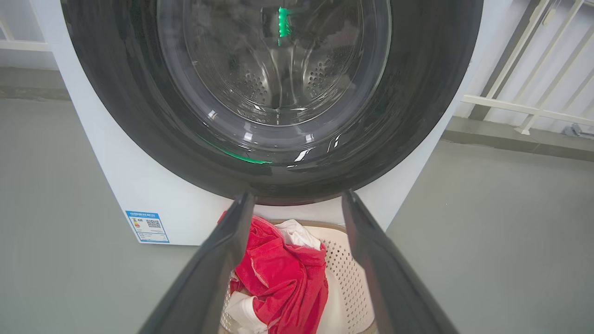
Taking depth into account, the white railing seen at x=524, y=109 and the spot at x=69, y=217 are 2.167 metres apart.
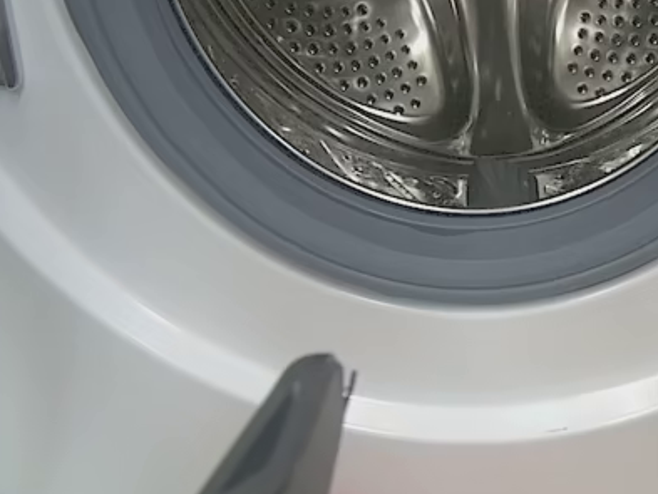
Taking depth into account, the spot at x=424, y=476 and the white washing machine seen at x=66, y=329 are 0.210 metres apart.
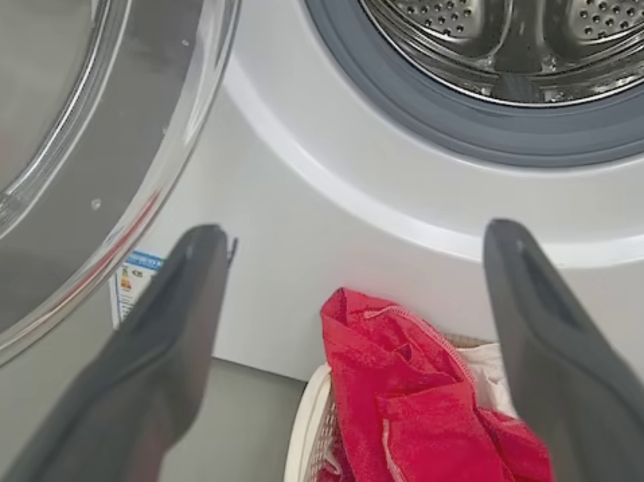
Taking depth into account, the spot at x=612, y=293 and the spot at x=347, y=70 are 0.268 metres apart.
